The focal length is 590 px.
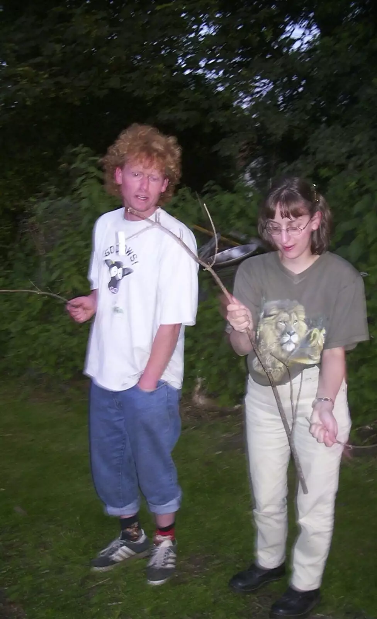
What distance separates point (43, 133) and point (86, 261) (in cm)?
516

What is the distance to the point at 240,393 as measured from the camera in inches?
173

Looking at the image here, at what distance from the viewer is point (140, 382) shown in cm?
228

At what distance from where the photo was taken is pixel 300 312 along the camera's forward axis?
2.04m

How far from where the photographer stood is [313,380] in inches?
83.1

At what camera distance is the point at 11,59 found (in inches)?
321

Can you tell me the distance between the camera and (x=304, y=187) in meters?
2.04

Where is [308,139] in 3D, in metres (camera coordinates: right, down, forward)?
(1.41, -2.00, 7.00)

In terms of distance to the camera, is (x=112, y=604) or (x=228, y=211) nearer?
(x=112, y=604)

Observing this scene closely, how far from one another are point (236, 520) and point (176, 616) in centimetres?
79

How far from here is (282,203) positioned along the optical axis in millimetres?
2018

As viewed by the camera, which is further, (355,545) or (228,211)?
(228,211)

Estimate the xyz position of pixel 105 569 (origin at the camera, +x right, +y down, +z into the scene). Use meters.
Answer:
(-0.39, 1.20, 2.74)

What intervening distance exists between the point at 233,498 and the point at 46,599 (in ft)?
3.94

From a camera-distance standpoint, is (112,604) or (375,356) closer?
(112,604)

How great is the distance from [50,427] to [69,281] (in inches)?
50.3

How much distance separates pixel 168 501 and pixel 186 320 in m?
0.85

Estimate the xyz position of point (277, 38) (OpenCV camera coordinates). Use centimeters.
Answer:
(115, -351, 767)

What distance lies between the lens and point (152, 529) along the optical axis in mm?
3109

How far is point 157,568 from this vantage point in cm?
264

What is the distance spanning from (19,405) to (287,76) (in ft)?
16.3

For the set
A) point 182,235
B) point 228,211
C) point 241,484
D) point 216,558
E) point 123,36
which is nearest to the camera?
point 182,235

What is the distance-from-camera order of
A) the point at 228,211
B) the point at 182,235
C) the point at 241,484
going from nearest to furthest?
the point at 182,235, the point at 241,484, the point at 228,211
